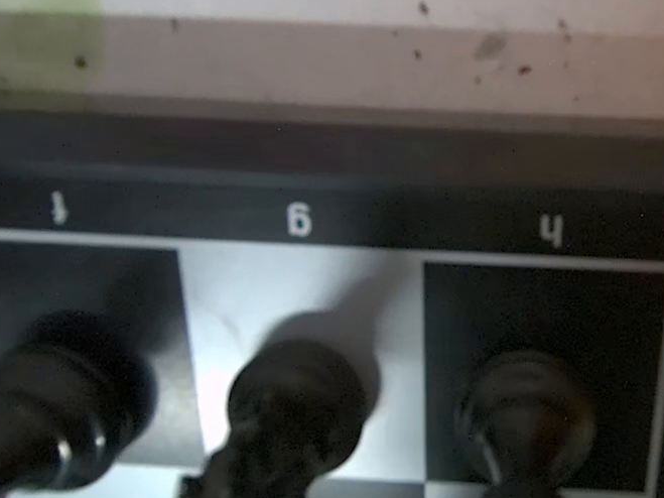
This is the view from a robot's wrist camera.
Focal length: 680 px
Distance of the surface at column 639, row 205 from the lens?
0.076 m
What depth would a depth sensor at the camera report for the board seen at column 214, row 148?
0.092 m
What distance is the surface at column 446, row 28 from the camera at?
0.093 m
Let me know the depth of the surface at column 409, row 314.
0.089 m
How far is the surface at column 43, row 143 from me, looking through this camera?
0.098 m
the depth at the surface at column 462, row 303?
0.087 m
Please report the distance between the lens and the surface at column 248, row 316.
0.096 m
